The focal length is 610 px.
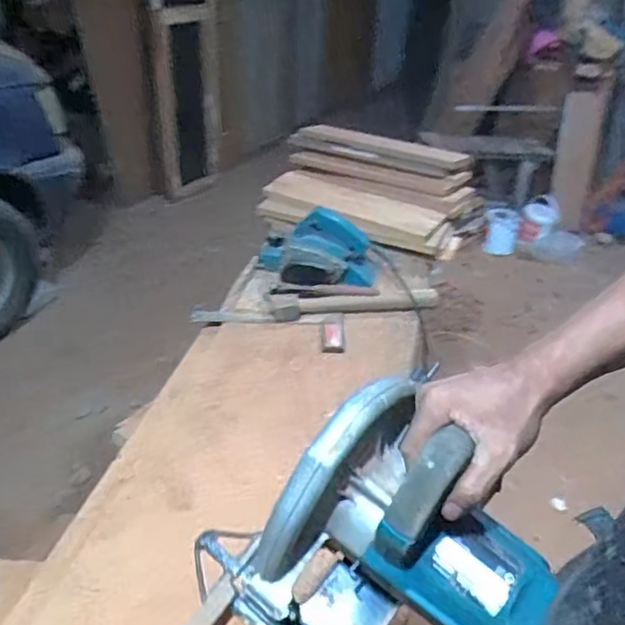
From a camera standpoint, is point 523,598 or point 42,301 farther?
point 42,301

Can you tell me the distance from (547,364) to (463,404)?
7.2 cm

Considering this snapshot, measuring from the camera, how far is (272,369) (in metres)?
1.120

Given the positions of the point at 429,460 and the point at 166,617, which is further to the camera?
the point at 166,617

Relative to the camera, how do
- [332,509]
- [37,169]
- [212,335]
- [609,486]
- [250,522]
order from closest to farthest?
1. [332,509]
2. [609,486]
3. [250,522]
4. [212,335]
5. [37,169]

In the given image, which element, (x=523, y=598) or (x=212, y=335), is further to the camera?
(x=212, y=335)

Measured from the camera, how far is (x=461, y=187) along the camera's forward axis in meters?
1.550

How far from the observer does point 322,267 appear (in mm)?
1299

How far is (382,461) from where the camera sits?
514 mm

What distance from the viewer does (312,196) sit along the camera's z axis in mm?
1592

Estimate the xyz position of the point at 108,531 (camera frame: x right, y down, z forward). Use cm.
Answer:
(-27.7, 29.7, 82.7)

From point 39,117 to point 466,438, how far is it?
2.575m

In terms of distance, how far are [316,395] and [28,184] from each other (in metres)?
1.926

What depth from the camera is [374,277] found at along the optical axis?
52.31 inches

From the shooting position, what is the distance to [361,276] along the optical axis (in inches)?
51.93

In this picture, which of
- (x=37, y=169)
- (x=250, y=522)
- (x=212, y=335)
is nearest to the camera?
(x=250, y=522)

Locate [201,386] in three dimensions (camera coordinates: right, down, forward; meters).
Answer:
(-0.194, 0.129, 1.059)

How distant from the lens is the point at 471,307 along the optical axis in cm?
270.1

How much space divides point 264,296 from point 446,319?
1474 mm

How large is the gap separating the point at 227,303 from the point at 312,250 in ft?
0.705

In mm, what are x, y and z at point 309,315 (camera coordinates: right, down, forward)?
(-6, 6, 1235)

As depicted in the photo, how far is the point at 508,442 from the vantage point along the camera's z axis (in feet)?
1.448

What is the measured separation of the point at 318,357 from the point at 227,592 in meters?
0.639
